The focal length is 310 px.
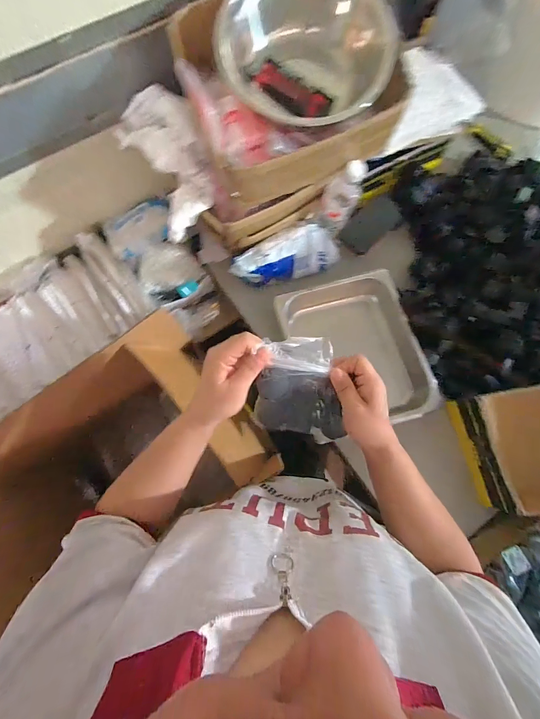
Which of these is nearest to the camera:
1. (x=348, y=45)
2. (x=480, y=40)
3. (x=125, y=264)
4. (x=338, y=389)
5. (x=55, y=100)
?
(x=338, y=389)

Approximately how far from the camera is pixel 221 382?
0.333 meters

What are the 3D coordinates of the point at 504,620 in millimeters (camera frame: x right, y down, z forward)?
(221, 247, 289)

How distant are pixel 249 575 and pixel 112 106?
2.649ft

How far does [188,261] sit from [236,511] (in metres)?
0.560

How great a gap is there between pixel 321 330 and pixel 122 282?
0.540m

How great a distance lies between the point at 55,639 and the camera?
21.3cm

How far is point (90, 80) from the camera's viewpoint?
0.533 metres

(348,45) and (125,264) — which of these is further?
(125,264)

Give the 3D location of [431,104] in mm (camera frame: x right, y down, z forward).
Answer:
(385, -609, 729)

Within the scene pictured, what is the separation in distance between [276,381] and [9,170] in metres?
0.637

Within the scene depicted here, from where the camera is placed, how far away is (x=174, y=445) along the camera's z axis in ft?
1.166

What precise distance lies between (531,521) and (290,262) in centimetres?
68.4

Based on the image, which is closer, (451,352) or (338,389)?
(338,389)

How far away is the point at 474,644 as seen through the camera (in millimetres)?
225

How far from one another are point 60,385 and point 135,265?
1.034 ft

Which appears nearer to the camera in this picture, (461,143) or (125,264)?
(125,264)

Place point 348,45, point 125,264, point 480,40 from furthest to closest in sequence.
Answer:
1. point 480,40
2. point 125,264
3. point 348,45

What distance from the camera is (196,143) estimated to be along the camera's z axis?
0.531 meters

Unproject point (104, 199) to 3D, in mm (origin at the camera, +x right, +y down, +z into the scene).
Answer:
(-398, -385, 734)

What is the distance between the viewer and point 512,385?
0.598 m

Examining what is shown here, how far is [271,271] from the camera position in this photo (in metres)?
0.660

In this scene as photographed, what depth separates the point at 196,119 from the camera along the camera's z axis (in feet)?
1.610
